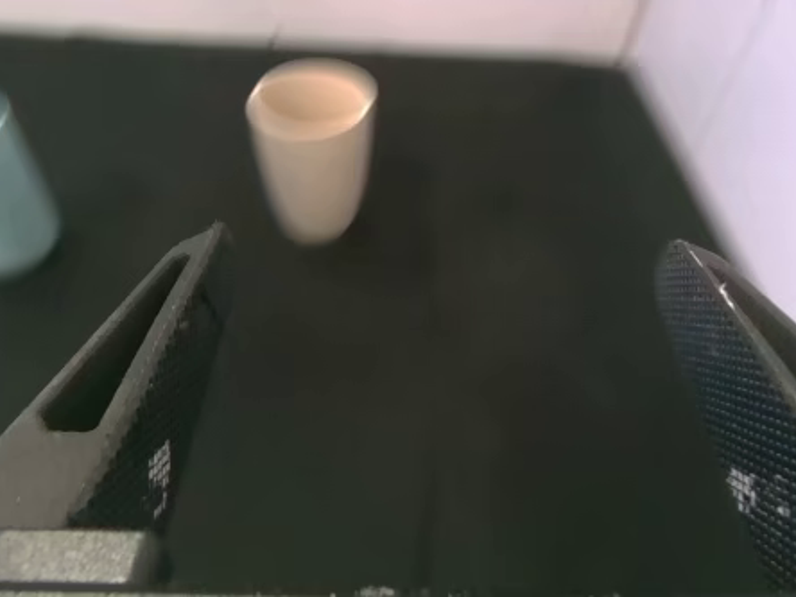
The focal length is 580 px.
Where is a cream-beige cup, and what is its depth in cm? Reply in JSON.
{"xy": [311, 104], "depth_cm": 41.3}
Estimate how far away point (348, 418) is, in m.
0.35
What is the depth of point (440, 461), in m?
0.33
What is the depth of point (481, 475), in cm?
32.8
